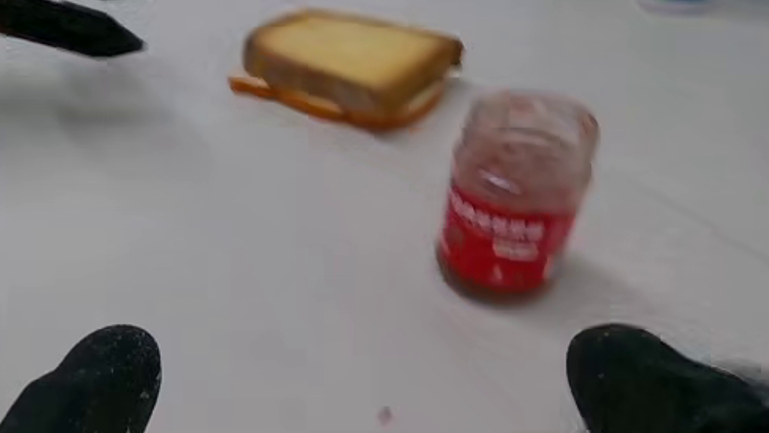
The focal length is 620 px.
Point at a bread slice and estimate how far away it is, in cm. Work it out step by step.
Position in the image: (368, 66)
Opposite edges: (248, 42), (435, 84)
Apparent size = sqrt((435 - 248)^2 + (84 - 42)^2) = 192 px
Physical size: about 13.6 cm
Distance = focal length * physical size / apparent size = 620 * 13.6 / 192 = 43.9 cm
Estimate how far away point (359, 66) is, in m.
0.41
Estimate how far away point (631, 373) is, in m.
0.09
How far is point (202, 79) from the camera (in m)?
0.46
